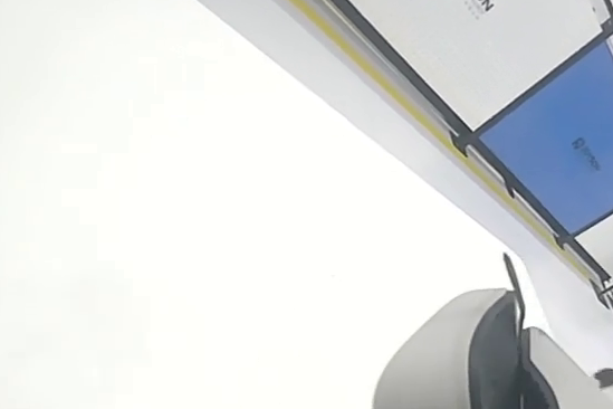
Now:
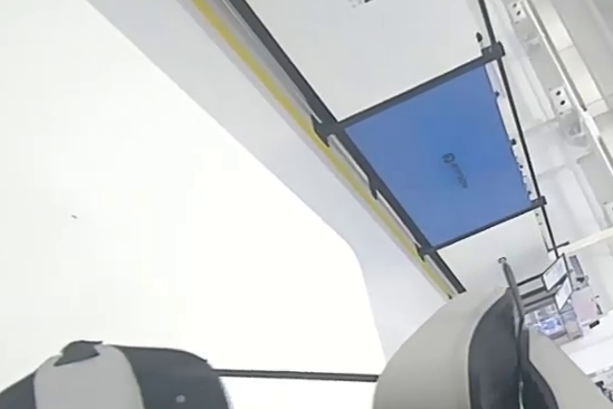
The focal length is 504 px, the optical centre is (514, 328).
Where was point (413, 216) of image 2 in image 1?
[549, 207]
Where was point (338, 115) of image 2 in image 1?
[473, 125]
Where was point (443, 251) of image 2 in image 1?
[582, 238]
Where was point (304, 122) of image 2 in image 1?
[444, 138]
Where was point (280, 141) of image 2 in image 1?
[427, 160]
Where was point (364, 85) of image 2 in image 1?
[493, 90]
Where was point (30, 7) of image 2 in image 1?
[272, 109]
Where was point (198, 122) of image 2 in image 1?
[394, 172]
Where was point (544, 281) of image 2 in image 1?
out of view
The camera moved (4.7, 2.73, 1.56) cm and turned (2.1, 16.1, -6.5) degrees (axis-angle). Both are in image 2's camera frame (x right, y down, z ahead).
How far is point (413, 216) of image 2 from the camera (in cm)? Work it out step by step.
Match in image 1: (549, 207)
Lens distortion: small
Without the rotation = (549, 207) rotated by (-2.1, -16.1, 6.5) degrees = (419, 221)
Parallax in x = 419 - 413 = 6 px, too small to triangulate
Estimated depth ≈ 313.6 cm
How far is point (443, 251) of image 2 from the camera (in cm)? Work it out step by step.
Match in image 1: (582, 238)
Lens distortion: small
Without the rotation = (582, 238) rotated by (-2.1, -16.1, 6.5) degrees = (448, 257)
Parallax in y = 257 - 251 = 6 px, too small to triangulate
Estimated depth ≈ 347.4 cm
